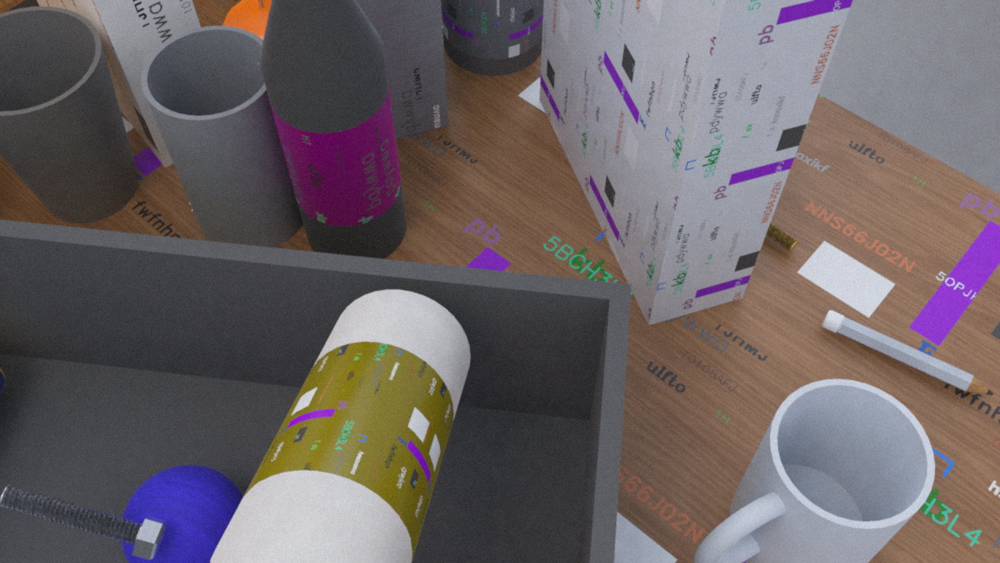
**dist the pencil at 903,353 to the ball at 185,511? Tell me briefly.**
Best guess: 0.374 m.

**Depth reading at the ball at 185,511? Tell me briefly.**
Roughly 0.435 m.

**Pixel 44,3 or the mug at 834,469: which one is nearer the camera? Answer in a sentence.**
The mug at 834,469 is closer to the camera.

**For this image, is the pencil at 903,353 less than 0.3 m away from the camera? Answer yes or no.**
No.

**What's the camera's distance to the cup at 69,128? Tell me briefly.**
Maybe 0.526 m.

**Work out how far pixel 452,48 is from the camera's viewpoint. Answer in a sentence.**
Its depth is about 0.663 m.

